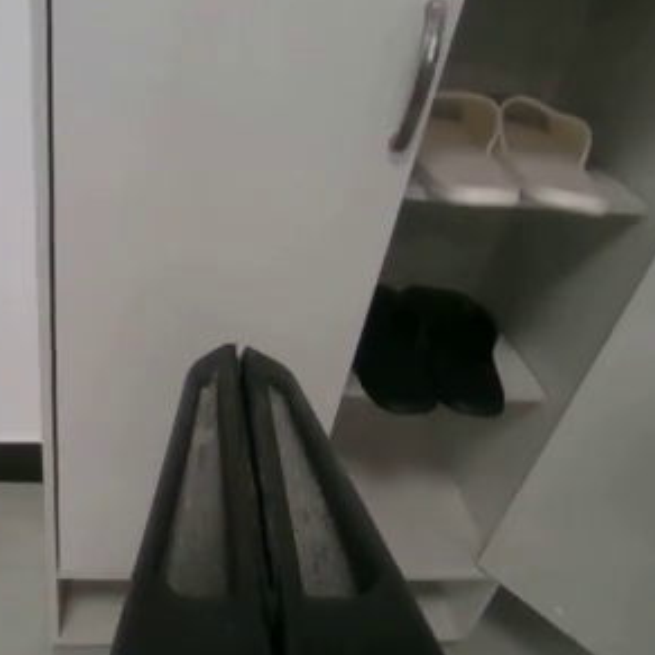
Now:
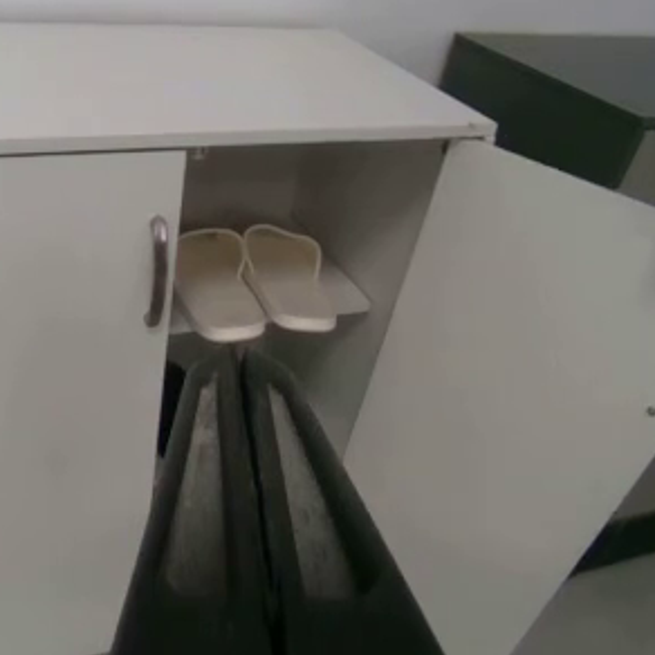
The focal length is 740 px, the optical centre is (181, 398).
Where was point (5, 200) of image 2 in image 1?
out of view
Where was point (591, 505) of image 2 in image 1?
out of view
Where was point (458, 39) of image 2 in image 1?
out of view
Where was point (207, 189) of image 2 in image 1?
[453, 79]
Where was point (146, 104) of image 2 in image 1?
out of view
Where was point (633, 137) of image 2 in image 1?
out of view
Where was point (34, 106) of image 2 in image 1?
out of view
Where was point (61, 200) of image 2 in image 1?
out of view
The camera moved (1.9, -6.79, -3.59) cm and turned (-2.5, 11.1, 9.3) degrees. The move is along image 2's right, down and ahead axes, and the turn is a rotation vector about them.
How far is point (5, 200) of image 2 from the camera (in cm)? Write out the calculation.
In image 1: out of view, so can't triangulate
Depth by eye ≈ 21.9 cm
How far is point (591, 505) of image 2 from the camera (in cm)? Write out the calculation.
In image 1: out of view, so can't triangulate
Depth by eye ≈ 29.2 cm
